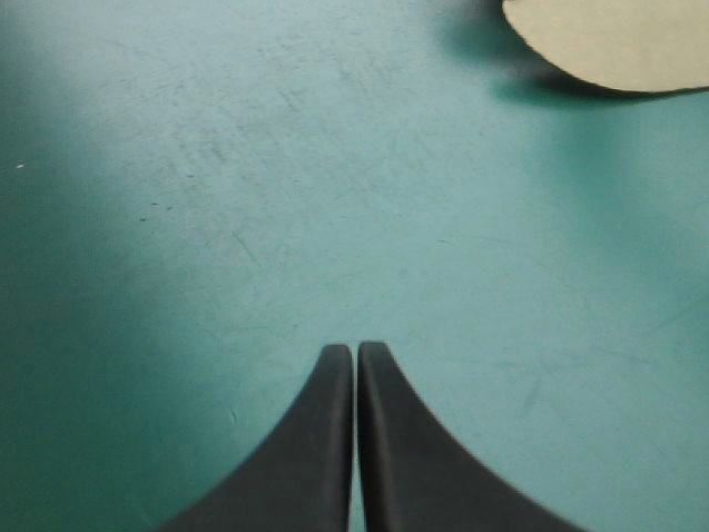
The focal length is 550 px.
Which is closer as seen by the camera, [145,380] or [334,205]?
[145,380]

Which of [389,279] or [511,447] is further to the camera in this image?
[389,279]

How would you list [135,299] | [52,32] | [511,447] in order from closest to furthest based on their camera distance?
[511,447] < [135,299] < [52,32]

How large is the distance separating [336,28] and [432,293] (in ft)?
0.868

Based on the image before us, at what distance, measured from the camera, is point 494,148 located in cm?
36.9

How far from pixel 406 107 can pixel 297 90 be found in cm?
8.3

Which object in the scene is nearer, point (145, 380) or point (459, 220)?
point (145, 380)

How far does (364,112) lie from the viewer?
0.393 metres

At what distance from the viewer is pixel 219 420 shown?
10.69 inches

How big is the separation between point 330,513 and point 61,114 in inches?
16.54

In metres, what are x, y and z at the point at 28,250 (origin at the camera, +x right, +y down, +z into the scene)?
(-0.194, -0.009, 0.330)

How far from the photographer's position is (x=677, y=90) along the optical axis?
39.6 cm

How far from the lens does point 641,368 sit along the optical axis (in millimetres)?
281

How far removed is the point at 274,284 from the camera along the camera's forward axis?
314 millimetres

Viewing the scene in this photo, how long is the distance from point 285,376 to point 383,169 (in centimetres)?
15.3

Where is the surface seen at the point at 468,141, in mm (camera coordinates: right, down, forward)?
(78, -85, 374)

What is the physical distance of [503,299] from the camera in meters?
0.305

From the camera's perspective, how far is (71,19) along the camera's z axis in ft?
1.534

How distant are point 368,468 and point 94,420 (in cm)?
22.6

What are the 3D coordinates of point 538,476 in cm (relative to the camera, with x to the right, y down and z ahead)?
(8.2, 9.4, 25.5)

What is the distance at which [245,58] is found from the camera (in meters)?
0.432

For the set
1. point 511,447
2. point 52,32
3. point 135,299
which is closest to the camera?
point 511,447

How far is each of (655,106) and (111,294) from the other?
0.379 m
